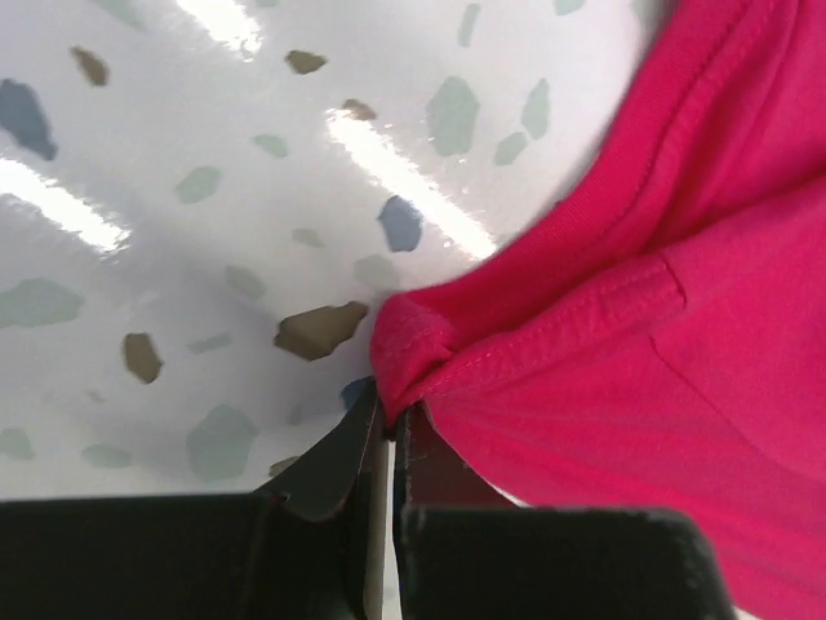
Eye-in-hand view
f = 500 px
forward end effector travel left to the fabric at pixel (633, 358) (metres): 0.021
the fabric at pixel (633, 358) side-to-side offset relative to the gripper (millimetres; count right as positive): +80
